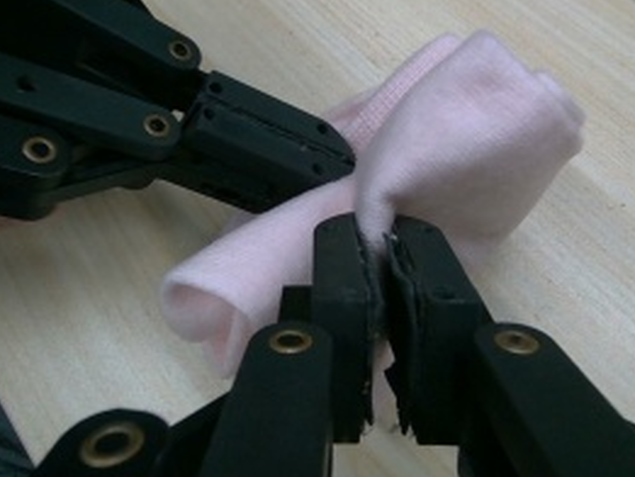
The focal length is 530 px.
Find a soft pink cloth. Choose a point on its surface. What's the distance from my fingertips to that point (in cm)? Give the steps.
Where the fingertips would meet: at (369, 256), depth ≈ 11.2 cm
Soft pink cloth: at (463, 135), depth ≈ 8.6 cm
Forward = object depth - fingertip depth = 8.6 - 11.2 = -2.6 cm
Right of the fingertips ≈ 1.3 cm
Down from the fingertips ≈ -2.1 cm
Straight-line distance = √(forward² + right² + down²) = √((-2.6)² + 1.3² + (-2.1)²) = 3.6 cm
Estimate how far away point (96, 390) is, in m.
0.139
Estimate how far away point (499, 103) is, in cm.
8.5
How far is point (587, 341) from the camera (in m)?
0.134
